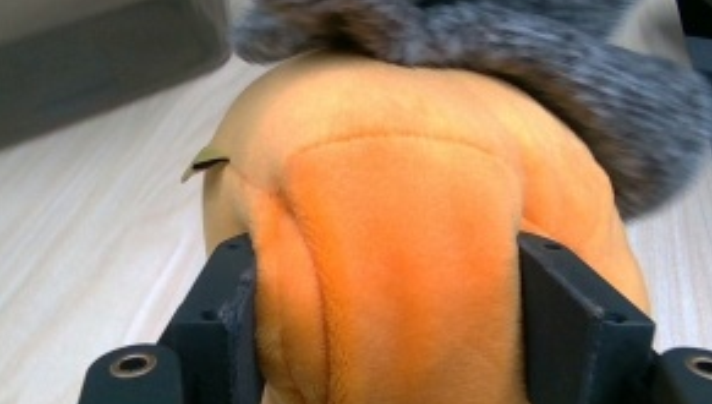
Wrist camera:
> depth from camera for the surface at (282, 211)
3.6 inches
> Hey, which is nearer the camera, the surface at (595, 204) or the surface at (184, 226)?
The surface at (595, 204)
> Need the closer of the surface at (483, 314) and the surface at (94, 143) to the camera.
The surface at (483, 314)
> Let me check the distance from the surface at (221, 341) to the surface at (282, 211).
1.1 inches
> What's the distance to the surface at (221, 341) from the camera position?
2.7 inches
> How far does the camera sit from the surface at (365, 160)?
3.5 inches
